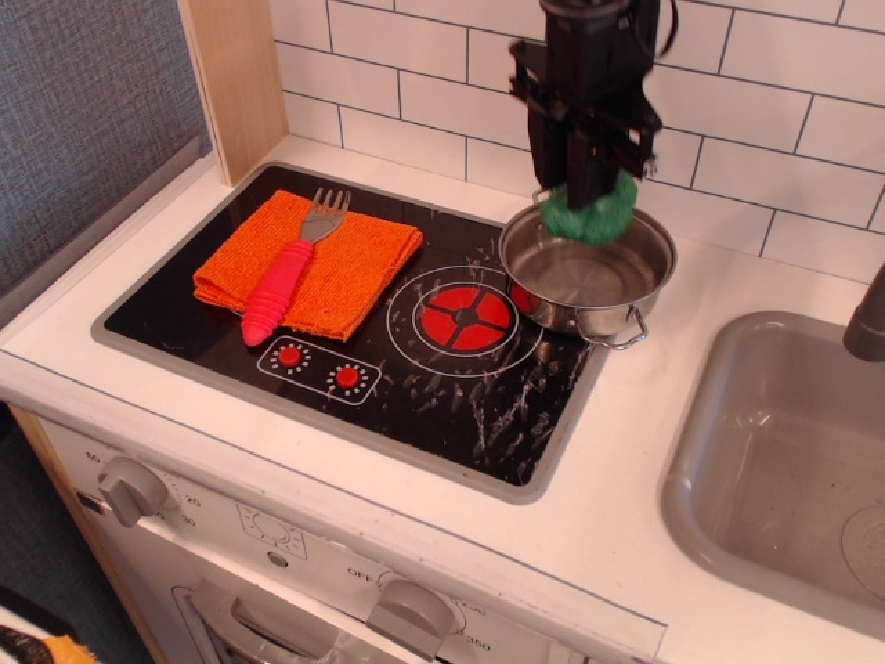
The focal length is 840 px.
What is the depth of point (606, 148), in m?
0.403
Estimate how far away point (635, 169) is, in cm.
39.1
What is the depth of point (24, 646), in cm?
24.3
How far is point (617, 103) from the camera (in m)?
0.389
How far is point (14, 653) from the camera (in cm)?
24.2
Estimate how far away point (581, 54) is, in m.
0.376
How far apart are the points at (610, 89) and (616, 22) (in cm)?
3.2
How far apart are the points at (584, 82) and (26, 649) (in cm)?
31.2
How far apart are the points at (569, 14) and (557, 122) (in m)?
0.073
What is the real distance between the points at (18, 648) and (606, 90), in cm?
32.5
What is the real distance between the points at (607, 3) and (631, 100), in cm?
4.7
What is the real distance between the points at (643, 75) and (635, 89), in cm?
1.3
